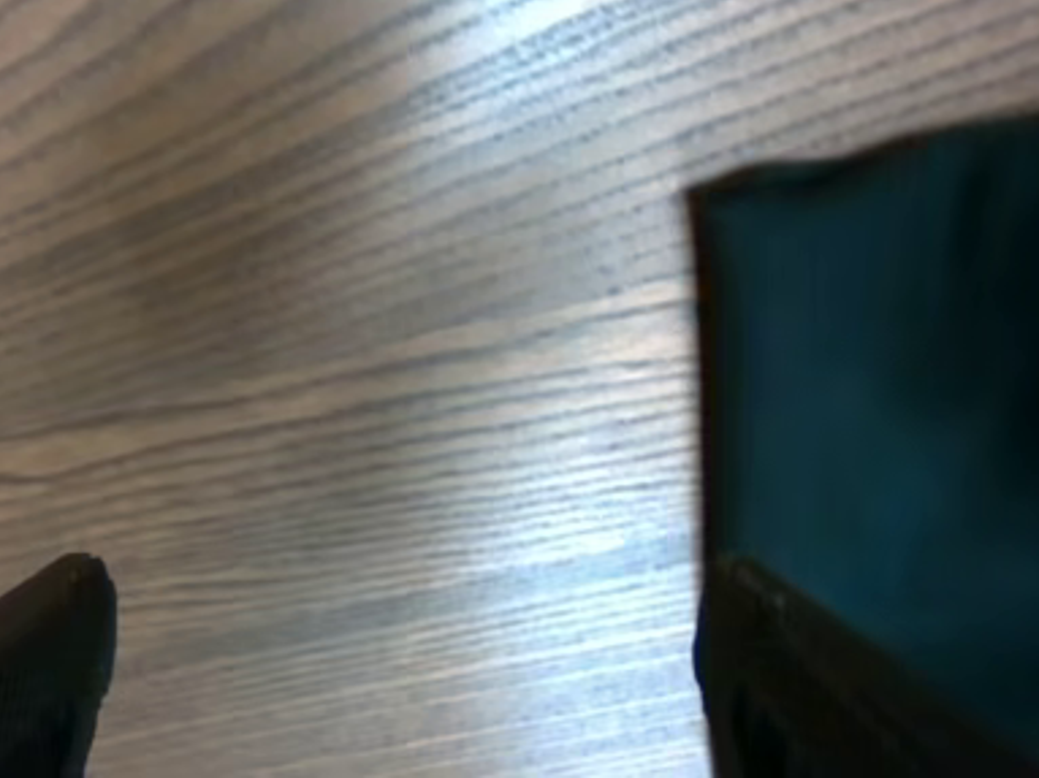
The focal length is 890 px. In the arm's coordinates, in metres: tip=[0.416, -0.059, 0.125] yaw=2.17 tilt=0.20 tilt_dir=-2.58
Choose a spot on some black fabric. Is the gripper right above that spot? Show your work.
Black fabric: pixel (988, 288)
Spot straight below the gripper: (401, 292)
Gap right in the image ≈ 0.147 m
Gap up in the image ≈ 0.004 m
Image right, in the arm's axes = (cos(yaw), sin(yaw)) = (cos(2.17), sin(2.17)) = (-0.564, 0.826)
Image up, in the arm's axes = (-sin(yaw), cos(yaw)) = (-0.826, -0.564)
Move = gap right · image right + gap up · image up = 0.147 · (-0.564, 0.826) + 0.004 · (-0.826, -0.564) = (-0.086, 0.119) m
Goal = tip + move = (0.416, -0.059) + (-0.086, 0.119) = (0.330, 0.060) m
Distance to move = √((-0.086)² + 0.119²) = 0.147 m
Lined up (within 0.02 m)? 0.147 ≥ 0.02, so no
